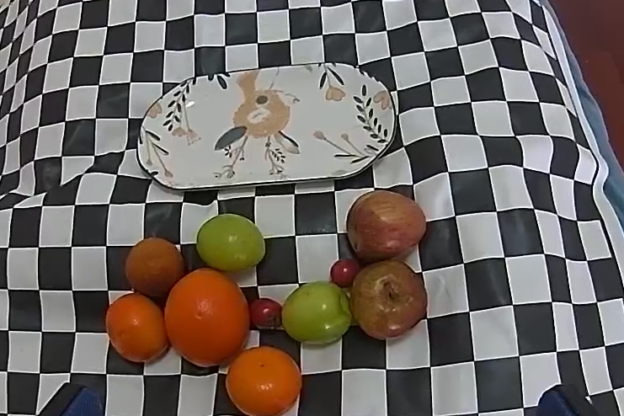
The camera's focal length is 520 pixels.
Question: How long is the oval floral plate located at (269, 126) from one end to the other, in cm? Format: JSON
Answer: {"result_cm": 28.4}

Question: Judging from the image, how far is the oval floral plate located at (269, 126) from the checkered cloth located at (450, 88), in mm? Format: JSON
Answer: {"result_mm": 202}

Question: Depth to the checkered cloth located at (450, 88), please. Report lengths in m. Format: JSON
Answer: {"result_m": 0.534}

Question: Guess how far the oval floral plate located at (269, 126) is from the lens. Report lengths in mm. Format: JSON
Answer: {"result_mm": 561}

